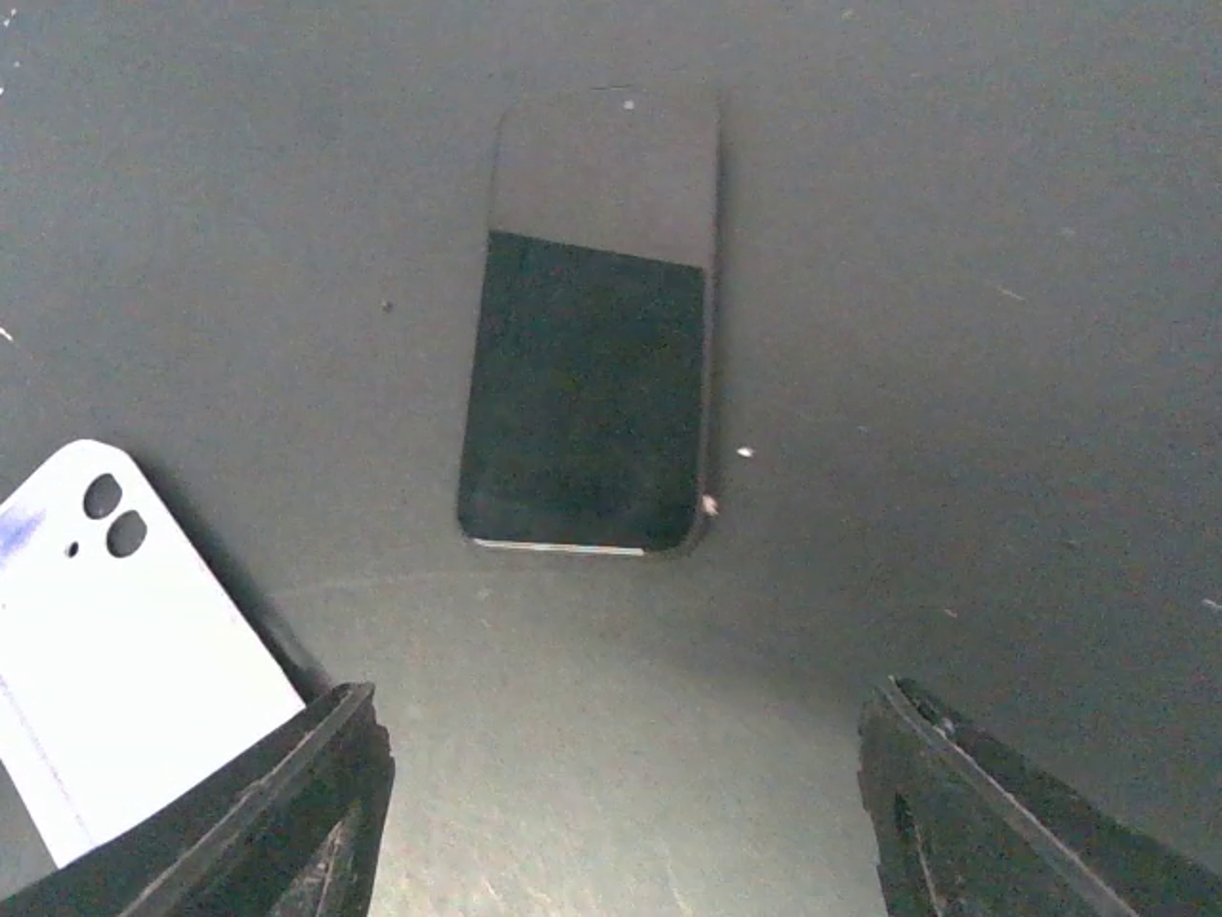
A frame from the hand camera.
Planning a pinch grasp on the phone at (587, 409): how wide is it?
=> 2.8 inches
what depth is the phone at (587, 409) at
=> 8.6 inches
